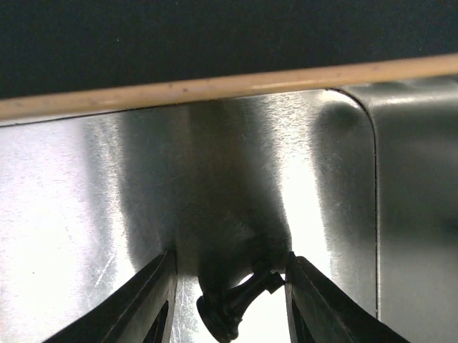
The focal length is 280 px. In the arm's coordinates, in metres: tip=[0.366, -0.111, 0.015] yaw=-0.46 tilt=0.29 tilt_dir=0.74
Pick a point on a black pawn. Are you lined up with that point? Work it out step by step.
Black pawn: at (222, 310)
Spot straight below the gripper: (230, 262)
Offset right in the picture ≈ -0.003 m
Offset up in the picture ≈ -0.012 m
Picture right, in the arm's axes = (cos(yaw), sin(yaw)) = (cos(-0.46), sin(-0.46)) = (0.896, -0.444)
Picture up, in the arm's axes = (-sin(yaw), cos(yaw)) = (0.444, 0.896)
Move = offset right * picture right + offset up * picture up = -0.003 * (0.896, -0.444) + (-0.012) * (0.444, 0.896) = (-0.008, -0.009) m
New position = tip + move = (0.366, -0.111) + (-0.008, -0.009) = (0.358, -0.120) m
Length of the move = sqrt((-0.008)^2 + (-0.009)^2) = 0.012 m
Lined up (within 0.02 m)? 0.012 < 0.02, so yes
